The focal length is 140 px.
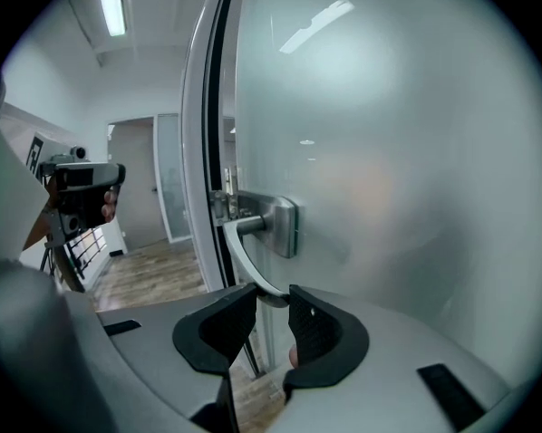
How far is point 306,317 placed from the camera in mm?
74

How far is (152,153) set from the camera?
1.683 m

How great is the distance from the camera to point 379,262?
9.5 cm

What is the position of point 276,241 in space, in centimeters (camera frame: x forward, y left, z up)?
(17.6, -0.8, -3.3)

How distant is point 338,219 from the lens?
122 millimetres

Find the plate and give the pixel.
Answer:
(285, 227)

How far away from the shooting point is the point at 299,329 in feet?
0.257

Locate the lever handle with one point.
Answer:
(239,244)

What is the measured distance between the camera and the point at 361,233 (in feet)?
0.348

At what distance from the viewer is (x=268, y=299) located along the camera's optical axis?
0.101 m

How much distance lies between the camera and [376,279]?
0.319ft
